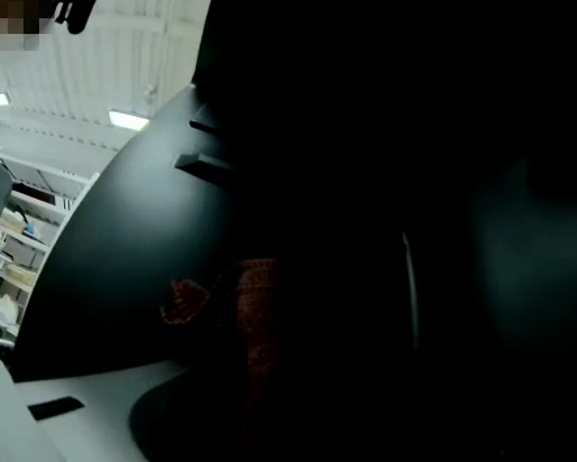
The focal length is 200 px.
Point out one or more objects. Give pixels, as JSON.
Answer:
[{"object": "reddish cloth", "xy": [252, 309]}]

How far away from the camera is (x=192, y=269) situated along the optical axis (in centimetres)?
12.0

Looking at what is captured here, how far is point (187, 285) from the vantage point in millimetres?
116

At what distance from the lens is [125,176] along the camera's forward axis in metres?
0.127

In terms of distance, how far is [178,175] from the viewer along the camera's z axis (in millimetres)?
146

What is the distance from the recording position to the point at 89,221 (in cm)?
10.0

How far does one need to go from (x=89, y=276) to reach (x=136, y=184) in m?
0.077

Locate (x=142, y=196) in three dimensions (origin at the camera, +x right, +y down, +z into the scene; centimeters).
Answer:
(-10.8, -2.8, 12.6)

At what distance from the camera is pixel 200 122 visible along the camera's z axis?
183 mm

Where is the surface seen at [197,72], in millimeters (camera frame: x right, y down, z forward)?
(-109, -207, 203)

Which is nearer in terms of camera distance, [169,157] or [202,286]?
[202,286]

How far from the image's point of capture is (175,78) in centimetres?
162.9

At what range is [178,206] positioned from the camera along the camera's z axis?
0.134 meters

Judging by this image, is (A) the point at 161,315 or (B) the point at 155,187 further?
(B) the point at 155,187

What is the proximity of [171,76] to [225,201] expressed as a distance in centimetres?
245.7

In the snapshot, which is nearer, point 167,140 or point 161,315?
point 161,315

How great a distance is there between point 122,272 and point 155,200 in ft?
0.192
